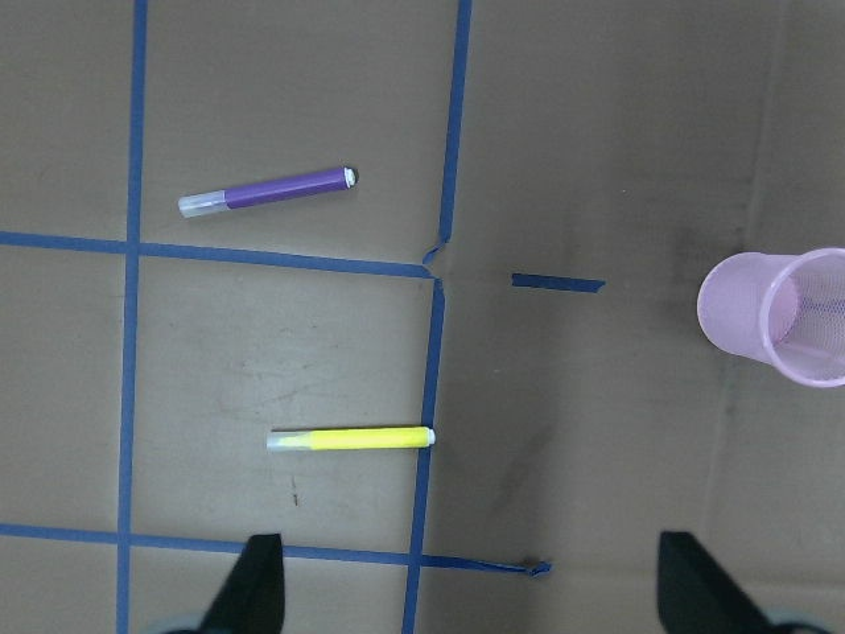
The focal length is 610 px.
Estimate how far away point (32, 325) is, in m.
0.479
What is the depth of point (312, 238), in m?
0.476
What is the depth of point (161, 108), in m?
0.462
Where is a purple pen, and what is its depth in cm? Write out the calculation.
Position in the image: (267, 194)
Opposite edges: (178, 208), (356, 176)
Size in the image = sqrt((356 - 178)**2 + (208 - 176)**2) = 181 px
Actual size ~ 13.7 cm
Distance = focal length * actual size / size in the image = 610 * 13.7 / 181 = 46.2 cm
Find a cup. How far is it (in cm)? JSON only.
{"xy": [779, 318], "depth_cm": 47.6}
